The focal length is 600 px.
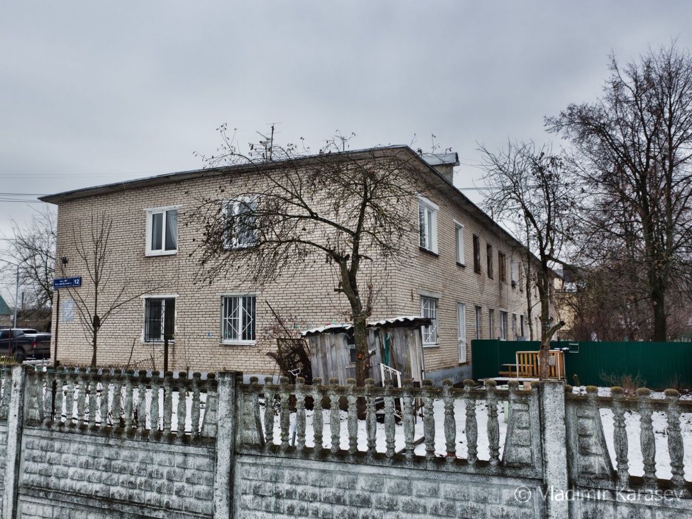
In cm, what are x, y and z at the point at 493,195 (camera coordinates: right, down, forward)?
(346, -152, 1417)

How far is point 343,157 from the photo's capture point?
35.5 feet

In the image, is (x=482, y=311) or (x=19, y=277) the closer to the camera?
(x=482, y=311)

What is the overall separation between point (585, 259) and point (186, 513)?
1654cm

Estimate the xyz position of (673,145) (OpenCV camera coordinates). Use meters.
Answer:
(9.74, -3.40, 18.24)

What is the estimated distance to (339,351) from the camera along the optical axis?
10.0m

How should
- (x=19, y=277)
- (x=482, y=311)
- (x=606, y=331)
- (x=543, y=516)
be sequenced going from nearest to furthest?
(x=543, y=516)
(x=482, y=311)
(x=606, y=331)
(x=19, y=277)

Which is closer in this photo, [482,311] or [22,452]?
[22,452]

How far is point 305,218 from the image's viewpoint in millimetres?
8821

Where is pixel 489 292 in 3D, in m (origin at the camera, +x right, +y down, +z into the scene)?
(5.46, 1.26, 23.18)

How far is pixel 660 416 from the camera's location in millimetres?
12139

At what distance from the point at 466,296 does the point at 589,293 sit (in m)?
5.73

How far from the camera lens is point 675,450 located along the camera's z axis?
372 centimetres

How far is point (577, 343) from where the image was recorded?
18.4m

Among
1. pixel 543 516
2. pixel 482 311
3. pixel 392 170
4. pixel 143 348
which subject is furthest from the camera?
pixel 482 311

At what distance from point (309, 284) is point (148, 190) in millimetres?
5963

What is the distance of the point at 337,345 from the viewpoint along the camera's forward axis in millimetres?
10036

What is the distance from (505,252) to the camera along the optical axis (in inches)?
1038

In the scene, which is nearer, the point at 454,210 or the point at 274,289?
the point at 274,289

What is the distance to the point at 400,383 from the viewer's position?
10145 millimetres

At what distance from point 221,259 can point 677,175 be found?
45.0ft

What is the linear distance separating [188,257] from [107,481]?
36.5ft

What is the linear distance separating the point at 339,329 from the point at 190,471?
5.39 metres
